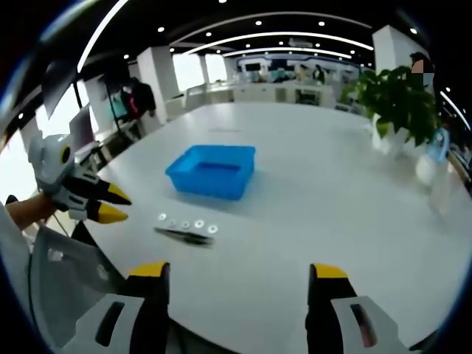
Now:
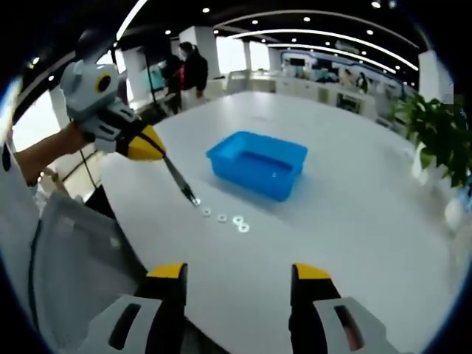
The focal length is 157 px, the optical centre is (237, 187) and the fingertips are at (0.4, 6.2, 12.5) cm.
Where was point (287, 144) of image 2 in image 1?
[236, 148]
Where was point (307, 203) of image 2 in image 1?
[264, 196]
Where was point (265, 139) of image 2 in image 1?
[217, 148]
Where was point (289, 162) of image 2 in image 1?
[238, 164]
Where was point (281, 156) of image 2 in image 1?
[231, 160]
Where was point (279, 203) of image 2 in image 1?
[236, 202]
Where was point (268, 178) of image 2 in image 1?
[223, 182]
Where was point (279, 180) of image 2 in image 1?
[232, 181]
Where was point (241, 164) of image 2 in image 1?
[198, 175]
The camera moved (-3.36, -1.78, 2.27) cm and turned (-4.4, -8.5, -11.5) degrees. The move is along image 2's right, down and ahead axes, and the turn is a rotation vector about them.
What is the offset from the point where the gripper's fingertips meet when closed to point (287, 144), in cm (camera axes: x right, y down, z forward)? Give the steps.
Match in image 1: (236, 148)
Lens distortion: too large to triangulate
Estimated depth ≈ 30.5 cm
Right of the camera ≈ 10.3 cm
Down from the camera ≈ -8.9 cm
From the fingertips = (right, down, depth) - fingertips = (10.3, -8.9, 30.5) - (0.4, 6.2, 12.5) = (9.9, -15.1, 18.0) cm
Between the fingers? no
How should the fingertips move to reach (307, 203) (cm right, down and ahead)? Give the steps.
Match in image 1: (264, 196)
Lens distortion: too large to triangulate
Estimated depth ≈ 25.4 cm
Right of the camera ≈ 12.1 cm
Down from the camera ≈ 2.7 cm
From the fingertips = (right, down, depth) - fingertips = (12.1, 2.7, 25.4) - (0.4, 6.2, 12.5) = (11.7, -3.5, 12.9) cm
Between the fingers? no
